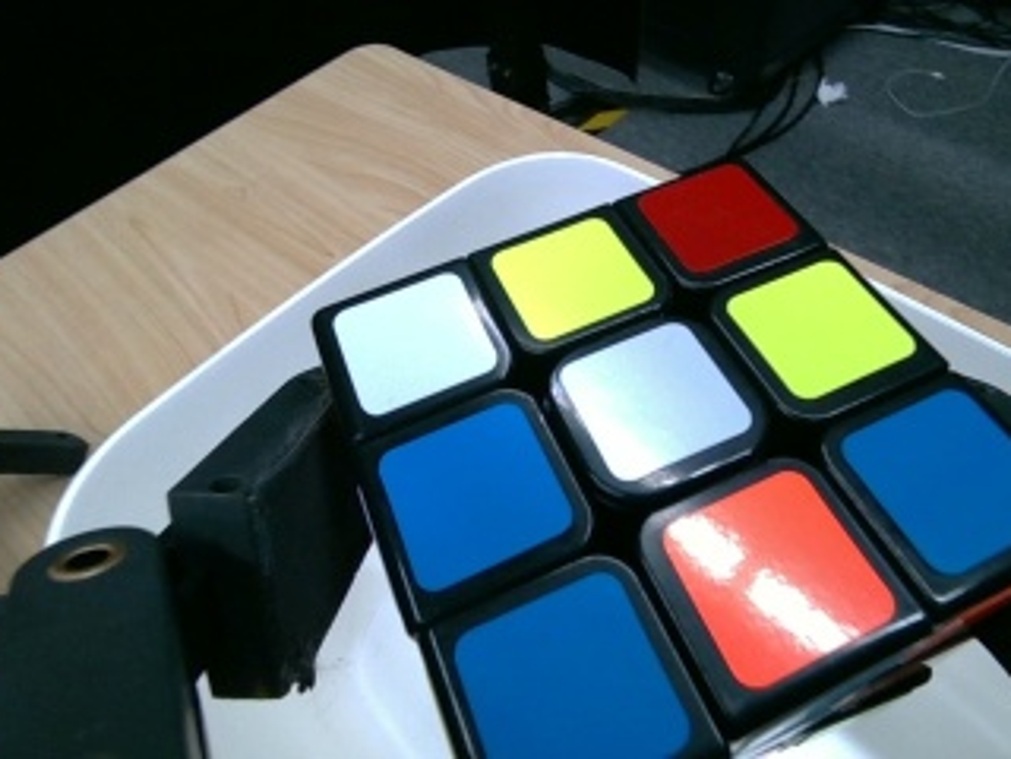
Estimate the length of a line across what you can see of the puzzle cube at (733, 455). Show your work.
Physical size ≈ 6.5 cm
Endpoints: (393, 588), (952, 371)
Size in pixels = √((952 − 393)² + (588 − 371)²) = 600 px
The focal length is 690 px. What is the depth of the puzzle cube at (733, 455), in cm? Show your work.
Distance = focal length × physical size / size in pixels = 690 × 6.5 / 600 = 7.5 cm
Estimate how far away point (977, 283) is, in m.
1.182
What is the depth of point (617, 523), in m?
0.073
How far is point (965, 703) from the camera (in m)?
0.242
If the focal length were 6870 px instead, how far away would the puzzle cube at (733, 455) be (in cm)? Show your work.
Distance = focal length × physical size / size in pixels = 6870 × 6.5 / 600 = 74.4 cm
